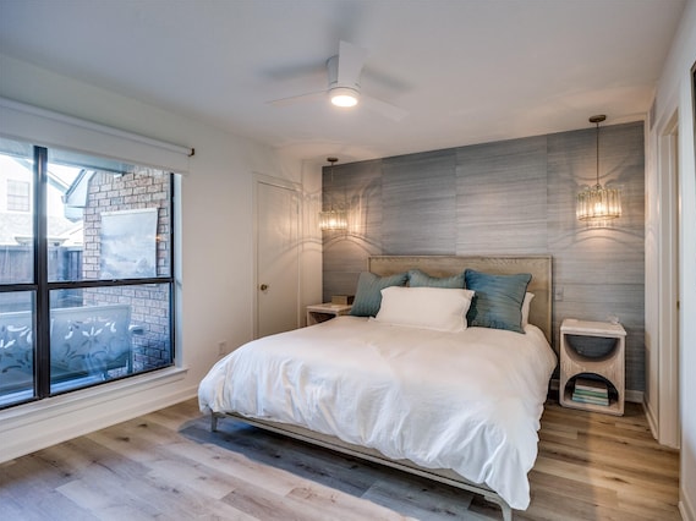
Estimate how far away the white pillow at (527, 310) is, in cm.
334.0
